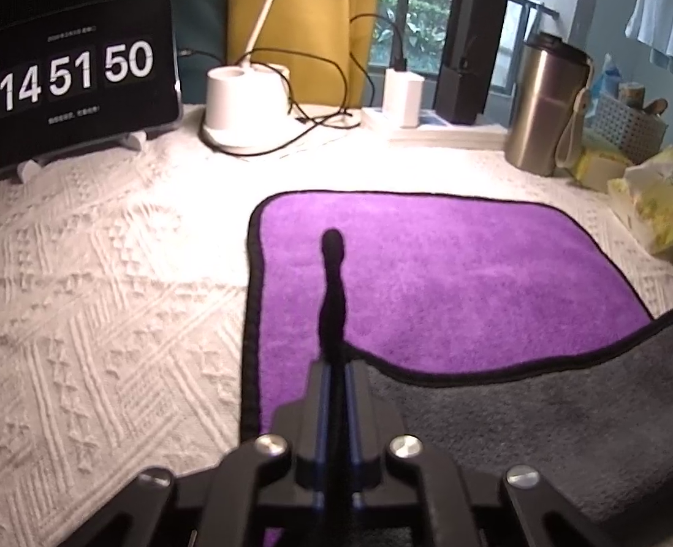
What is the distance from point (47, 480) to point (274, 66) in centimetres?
42.1

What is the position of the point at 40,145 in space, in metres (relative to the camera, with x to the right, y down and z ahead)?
(-0.321, -0.141, 0.296)

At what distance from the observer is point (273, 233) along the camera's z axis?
25.1 centimetres

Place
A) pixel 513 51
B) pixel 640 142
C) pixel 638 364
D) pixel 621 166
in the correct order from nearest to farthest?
pixel 638 364 < pixel 621 166 < pixel 640 142 < pixel 513 51

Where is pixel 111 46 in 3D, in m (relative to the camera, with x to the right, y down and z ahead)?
(-0.252, -0.257, 0.309)

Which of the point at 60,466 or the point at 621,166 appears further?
the point at 621,166

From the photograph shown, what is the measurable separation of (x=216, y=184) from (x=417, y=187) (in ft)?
0.582

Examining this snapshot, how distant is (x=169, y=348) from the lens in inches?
6.98

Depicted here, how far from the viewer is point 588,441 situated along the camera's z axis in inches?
5.39

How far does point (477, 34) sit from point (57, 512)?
699 mm

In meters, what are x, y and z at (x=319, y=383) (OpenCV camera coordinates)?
(-0.005, 0.031, 0.102)

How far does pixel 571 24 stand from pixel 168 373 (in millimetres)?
2496

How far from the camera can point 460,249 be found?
0.850 feet

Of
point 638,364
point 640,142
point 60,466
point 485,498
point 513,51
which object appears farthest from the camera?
point 513,51

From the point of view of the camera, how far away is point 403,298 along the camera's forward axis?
0.215 metres

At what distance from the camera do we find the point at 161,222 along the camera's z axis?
0.253 metres

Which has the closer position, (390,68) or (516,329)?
(516,329)

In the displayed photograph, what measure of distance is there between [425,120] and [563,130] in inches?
6.59

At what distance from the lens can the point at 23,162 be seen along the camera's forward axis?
290 mm

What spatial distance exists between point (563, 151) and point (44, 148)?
58.5 centimetres

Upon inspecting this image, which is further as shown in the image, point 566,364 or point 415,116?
point 415,116

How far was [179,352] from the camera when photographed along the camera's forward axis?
0.177 m

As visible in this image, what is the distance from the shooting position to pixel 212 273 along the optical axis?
221 millimetres
